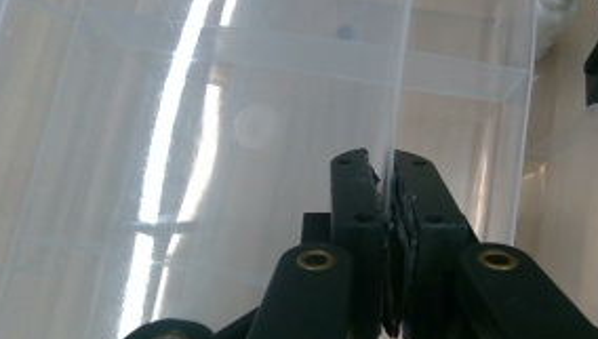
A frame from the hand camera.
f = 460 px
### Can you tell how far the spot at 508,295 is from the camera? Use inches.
2.5

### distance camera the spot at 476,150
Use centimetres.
29.2

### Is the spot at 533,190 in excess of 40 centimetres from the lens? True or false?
False

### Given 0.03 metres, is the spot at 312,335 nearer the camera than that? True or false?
False

